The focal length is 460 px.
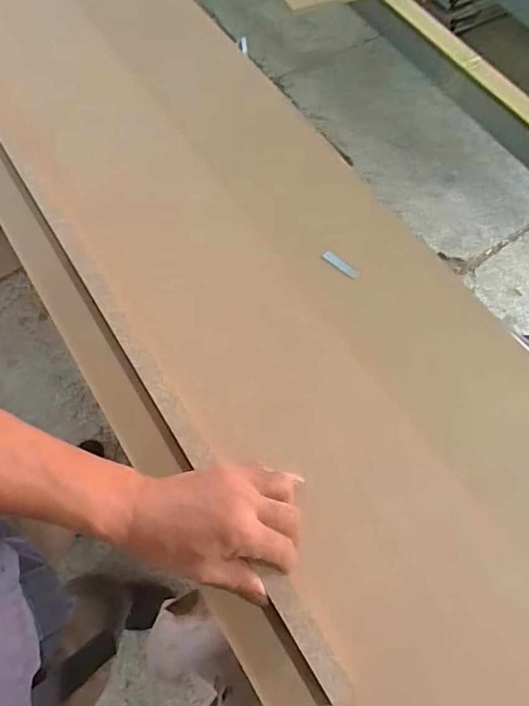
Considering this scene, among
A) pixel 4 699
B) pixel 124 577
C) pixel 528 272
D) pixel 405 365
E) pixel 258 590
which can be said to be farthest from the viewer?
pixel 528 272

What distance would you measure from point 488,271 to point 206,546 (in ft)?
5.536

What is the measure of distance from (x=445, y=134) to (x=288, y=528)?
1.987 m

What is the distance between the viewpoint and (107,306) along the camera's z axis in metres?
0.480

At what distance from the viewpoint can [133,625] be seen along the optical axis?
118.7 centimetres

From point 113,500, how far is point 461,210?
1.804 m

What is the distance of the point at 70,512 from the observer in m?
0.319

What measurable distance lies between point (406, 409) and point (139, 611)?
0.995 meters

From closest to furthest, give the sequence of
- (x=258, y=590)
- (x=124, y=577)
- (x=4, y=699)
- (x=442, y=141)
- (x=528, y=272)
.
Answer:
1. (x=4, y=699)
2. (x=258, y=590)
3. (x=124, y=577)
4. (x=528, y=272)
5. (x=442, y=141)

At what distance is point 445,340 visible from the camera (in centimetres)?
55.5

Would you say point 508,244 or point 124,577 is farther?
point 508,244

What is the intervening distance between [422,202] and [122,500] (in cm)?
176.7

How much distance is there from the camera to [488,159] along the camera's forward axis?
73.14 inches

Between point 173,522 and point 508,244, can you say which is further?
point 508,244

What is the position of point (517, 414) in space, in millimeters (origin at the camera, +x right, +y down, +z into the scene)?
(321, 78, 586)

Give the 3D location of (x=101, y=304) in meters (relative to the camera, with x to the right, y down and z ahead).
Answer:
(-0.169, -0.051, 0.480)

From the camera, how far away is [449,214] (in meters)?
1.776

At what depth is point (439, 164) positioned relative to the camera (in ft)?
6.011

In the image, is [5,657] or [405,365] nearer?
[5,657]

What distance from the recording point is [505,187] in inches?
71.99

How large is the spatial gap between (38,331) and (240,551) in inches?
55.15

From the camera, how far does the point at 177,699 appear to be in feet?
3.709

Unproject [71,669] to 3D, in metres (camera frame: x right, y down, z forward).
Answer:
(-0.183, 0.299, 0.437)
